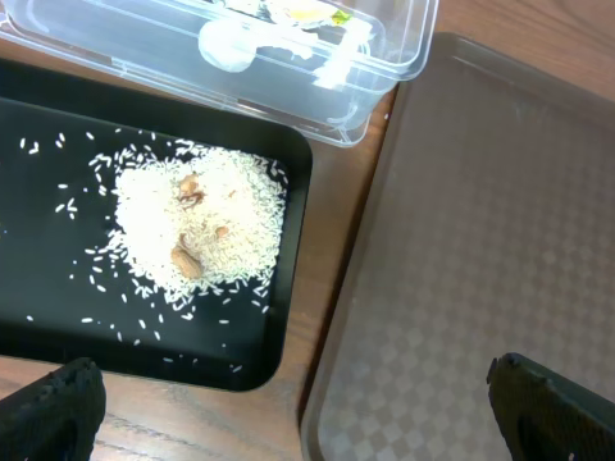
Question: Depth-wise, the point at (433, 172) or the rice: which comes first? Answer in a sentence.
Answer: Weighing the point at (433, 172) against the rice for camera distance, the nearer is the rice.

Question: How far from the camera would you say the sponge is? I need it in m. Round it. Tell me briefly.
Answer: I don't see the sponge anywhere in the frame.

